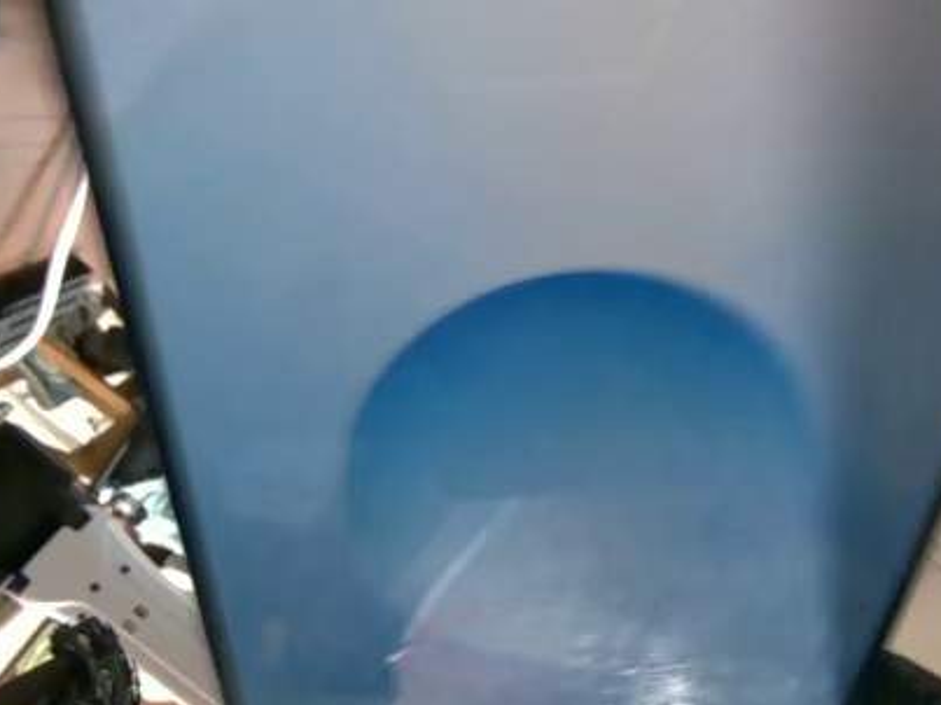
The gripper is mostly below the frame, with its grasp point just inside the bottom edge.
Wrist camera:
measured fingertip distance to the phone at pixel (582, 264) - 6 cm.
